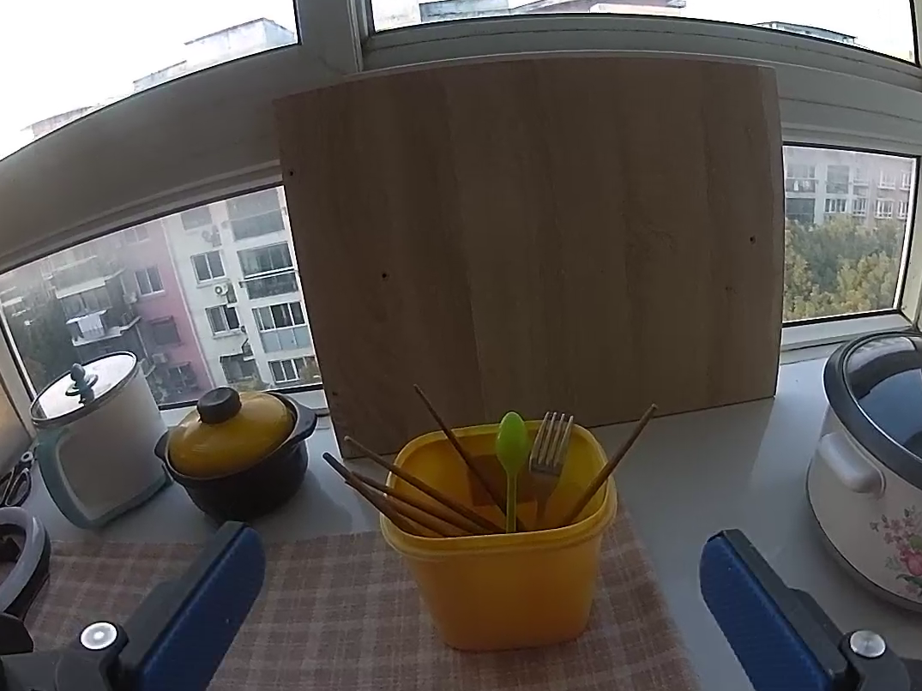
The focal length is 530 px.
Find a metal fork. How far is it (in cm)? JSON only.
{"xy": [557, 429], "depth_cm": 37.0}
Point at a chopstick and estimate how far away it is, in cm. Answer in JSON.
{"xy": [599, 471], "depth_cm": 31.3}
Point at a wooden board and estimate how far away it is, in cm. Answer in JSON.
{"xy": [527, 235], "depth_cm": 52.3}
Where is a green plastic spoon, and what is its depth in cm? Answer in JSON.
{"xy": [514, 441], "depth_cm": 37.2}
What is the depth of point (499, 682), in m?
0.338
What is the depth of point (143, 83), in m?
0.472
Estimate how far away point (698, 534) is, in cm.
44.0
